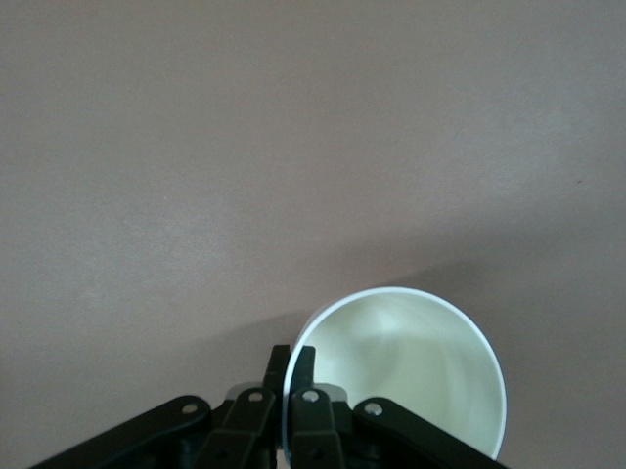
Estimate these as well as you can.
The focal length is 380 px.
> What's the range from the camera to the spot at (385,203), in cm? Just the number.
25.6
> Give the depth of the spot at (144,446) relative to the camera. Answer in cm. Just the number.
9.7
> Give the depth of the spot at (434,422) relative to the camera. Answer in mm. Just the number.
174
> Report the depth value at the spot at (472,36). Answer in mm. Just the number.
261
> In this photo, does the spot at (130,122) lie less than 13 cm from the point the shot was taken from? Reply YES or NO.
NO
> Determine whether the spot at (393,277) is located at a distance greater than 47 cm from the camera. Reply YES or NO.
NO
